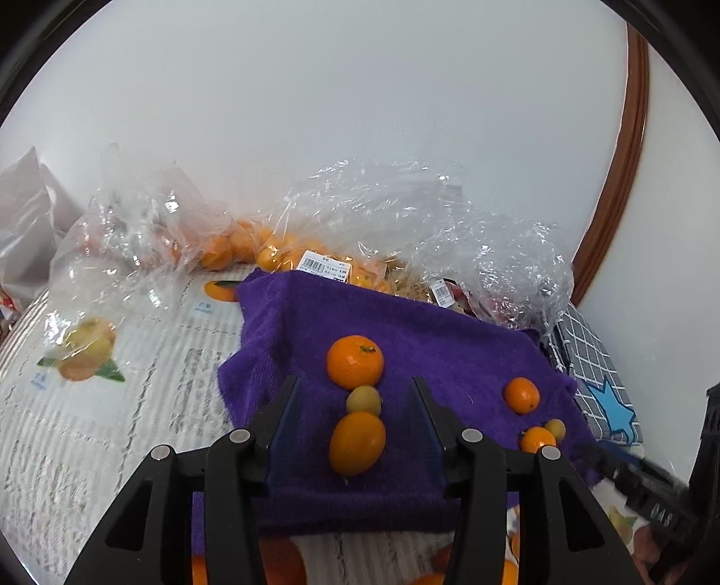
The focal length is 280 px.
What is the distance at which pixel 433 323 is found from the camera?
301 mm

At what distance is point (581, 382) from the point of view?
12.37 inches

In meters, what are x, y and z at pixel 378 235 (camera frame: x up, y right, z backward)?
(0.102, 0.029, -0.359)

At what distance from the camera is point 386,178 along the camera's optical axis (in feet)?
1.065

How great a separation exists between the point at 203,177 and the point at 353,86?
245 mm

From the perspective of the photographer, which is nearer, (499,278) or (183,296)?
(183,296)

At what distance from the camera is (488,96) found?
314 millimetres

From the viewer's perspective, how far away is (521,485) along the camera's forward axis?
61mm

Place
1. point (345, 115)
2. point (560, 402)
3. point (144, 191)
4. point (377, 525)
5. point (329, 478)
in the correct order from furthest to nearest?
point (345, 115) > point (560, 402) > point (144, 191) > point (329, 478) > point (377, 525)

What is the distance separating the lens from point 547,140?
1.211 ft

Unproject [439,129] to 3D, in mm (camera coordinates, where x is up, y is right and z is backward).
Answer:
(278, 127, -344)

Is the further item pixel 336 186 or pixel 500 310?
pixel 500 310

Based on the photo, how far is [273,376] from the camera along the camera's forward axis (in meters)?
0.156

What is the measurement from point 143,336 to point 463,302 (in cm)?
36.6

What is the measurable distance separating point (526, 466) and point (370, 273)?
281mm

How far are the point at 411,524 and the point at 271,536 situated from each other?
77 mm

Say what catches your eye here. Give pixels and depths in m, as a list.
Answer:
- purple towel (432, 333): 0.303 m

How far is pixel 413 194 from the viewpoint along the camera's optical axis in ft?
1.178
